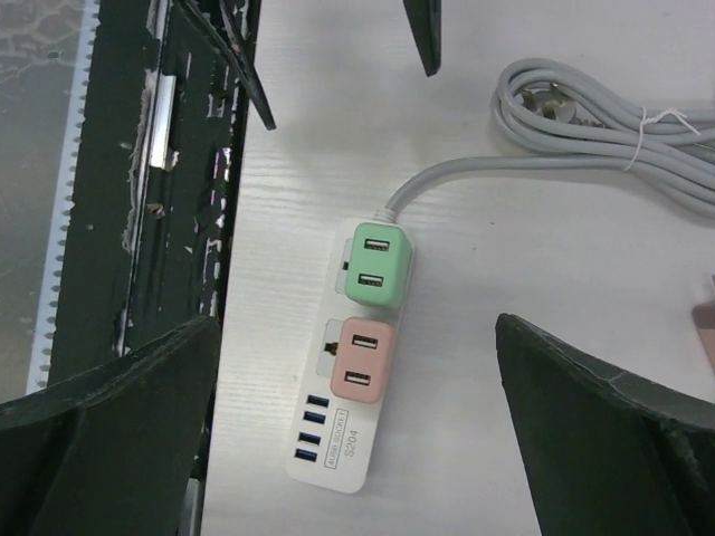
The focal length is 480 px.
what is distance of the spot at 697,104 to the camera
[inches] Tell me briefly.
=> In this image, the depth of the spot at 697,104 is roughly 12.3 inches.
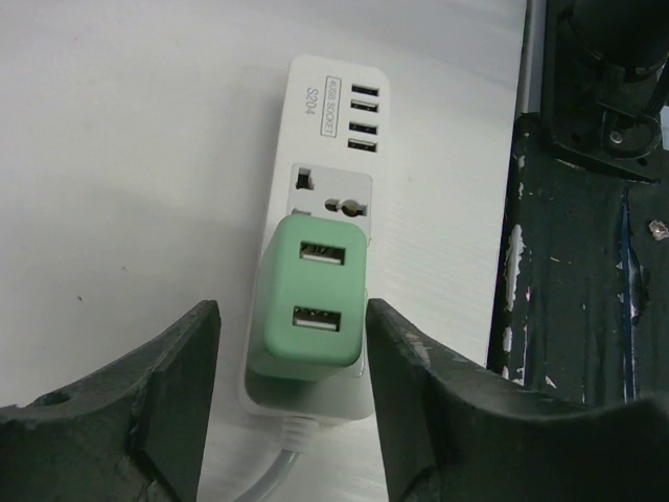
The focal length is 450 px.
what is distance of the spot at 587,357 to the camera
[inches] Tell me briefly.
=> In this image, the depth of the spot at 587,357 is roughly 8.5 inches.
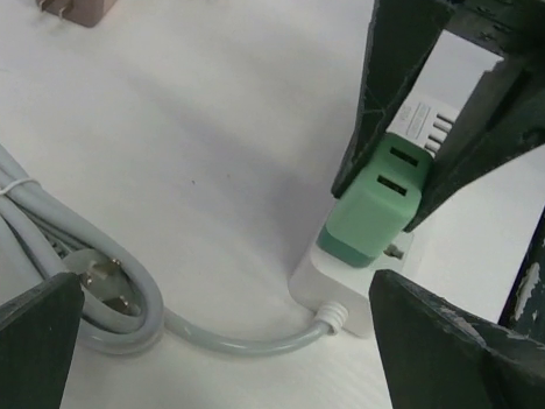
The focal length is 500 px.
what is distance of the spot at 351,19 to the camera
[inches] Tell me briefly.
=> In this image, the depth of the spot at 351,19 is roughly 16.1 inches.
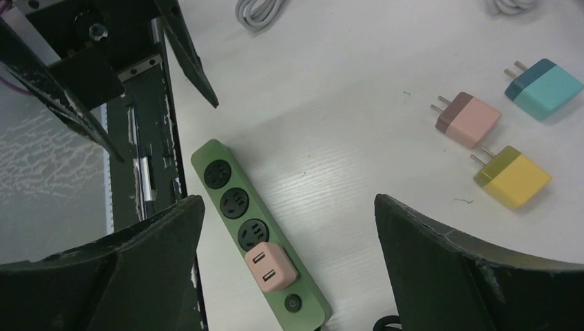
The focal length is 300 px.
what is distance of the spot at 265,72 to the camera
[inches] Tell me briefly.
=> In this image, the depth of the spot at 265,72 is roughly 16.6 inches.
